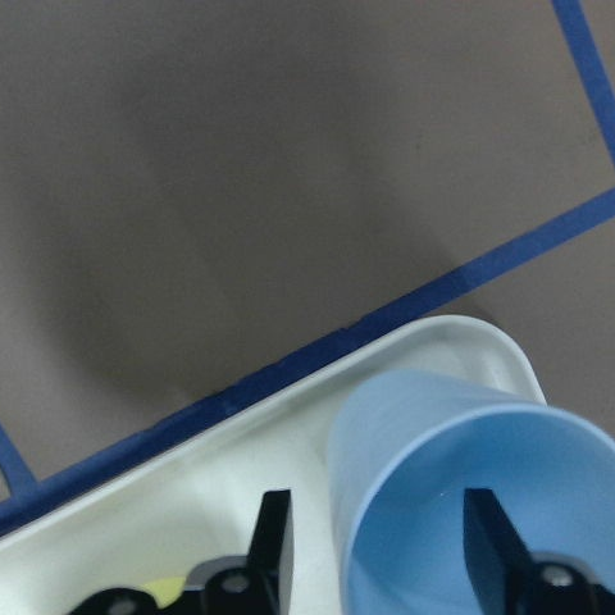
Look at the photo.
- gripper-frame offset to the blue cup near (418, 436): right 10 mm; up 26 mm; back 6 mm
